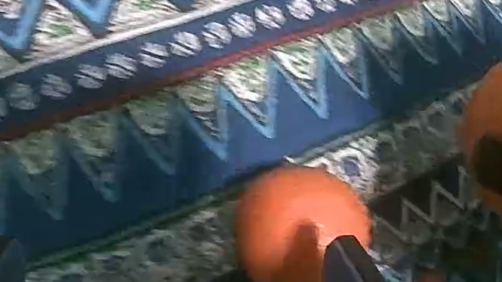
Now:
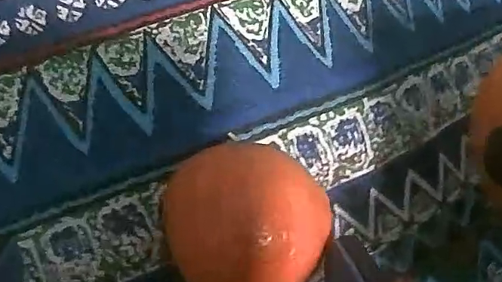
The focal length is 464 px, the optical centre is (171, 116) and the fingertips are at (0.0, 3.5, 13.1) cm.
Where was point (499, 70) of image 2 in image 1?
[489, 86]
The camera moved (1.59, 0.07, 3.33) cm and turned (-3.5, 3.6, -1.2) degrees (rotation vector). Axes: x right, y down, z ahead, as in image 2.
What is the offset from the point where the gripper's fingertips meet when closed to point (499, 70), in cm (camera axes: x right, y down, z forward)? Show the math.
In image 1: (489, 86)
Lens distortion: too large to triangulate
Depth by eye ≈ 11.7 cm
Right of the camera ≈ 10.2 cm
Down from the camera ≈ -1.4 cm
Offset = (right, down, depth) − fingertips = (10.2, -1.4, 11.7) − (0.0, 3.5, 13.1) = (10.2, -4.9, -1.4) cm
If I closed now, would that point be between the fingertips? no
